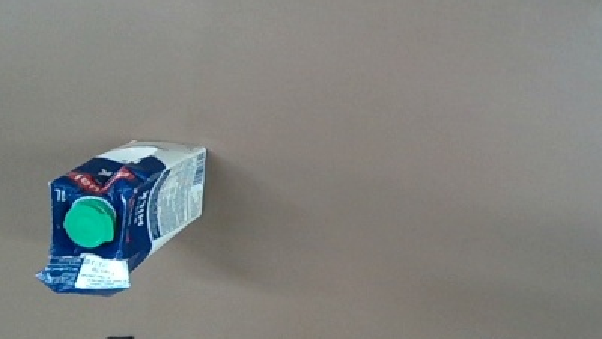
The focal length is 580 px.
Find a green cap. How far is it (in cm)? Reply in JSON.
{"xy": [89, 220], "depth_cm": 38.4}
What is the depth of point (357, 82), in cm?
56.6
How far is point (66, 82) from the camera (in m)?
0.565
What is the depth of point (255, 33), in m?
0.559
